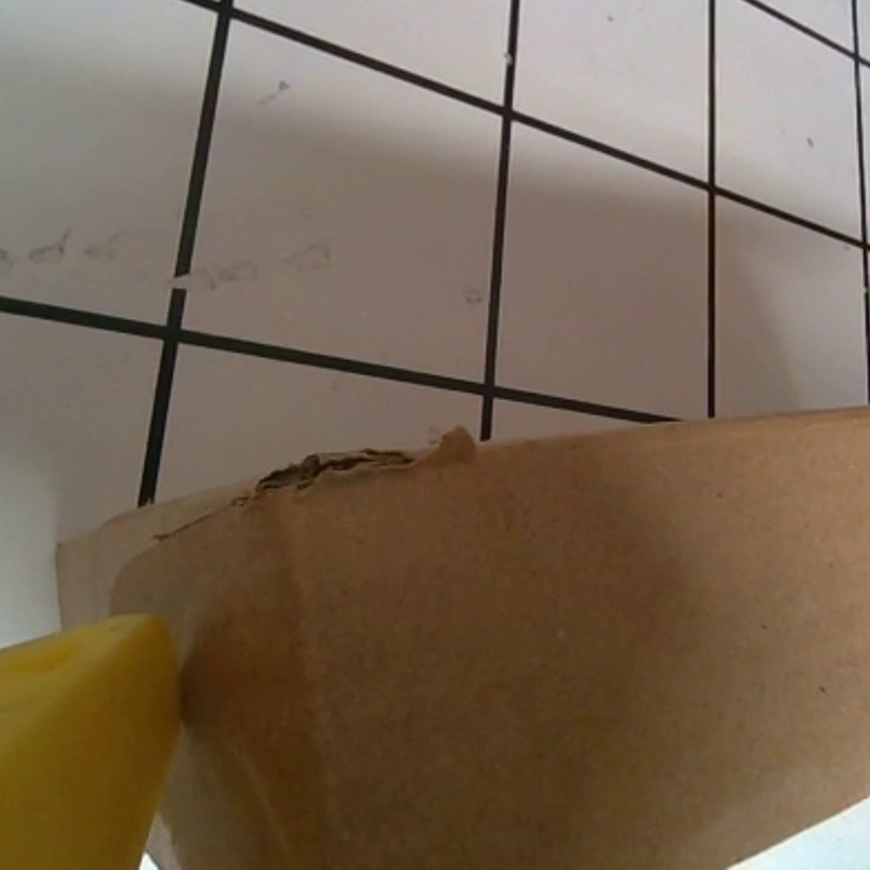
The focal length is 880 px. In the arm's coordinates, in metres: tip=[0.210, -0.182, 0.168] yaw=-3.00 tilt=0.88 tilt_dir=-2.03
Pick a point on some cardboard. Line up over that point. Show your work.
Cardboard: at (587, 653)
Spot straight below the gripper: (528, 661)
Gap right in the picture ≈ 0.005 m
Gap up in the picture ≈ 0.000 m
Picture right, in the arm's axes = (cos(yaw), sin(yaw)) = (cos(-3.00), sin(-3.00)) = (-0.990, -0.141)
Picture up, in the arm's axes = (-sin(yaw), cos(yaw)) = (0.141, -0.990)
Move = gap right × picture right + gap up × picture up = 0.005 × (-0.990, -0.141) + 0.000 × (0.141, -0.990) = (-0.005, -0.001) m
Goal = tip + move = (0.210, -0.182) + (-0.005, -0.001) = (0.205, -0.183) m
Length of the move = √((-0.005)² + (-0.001)²) = 0.005 m
Lined up before moving (within 0.02 m)? 0.005 < 0.02, so yes
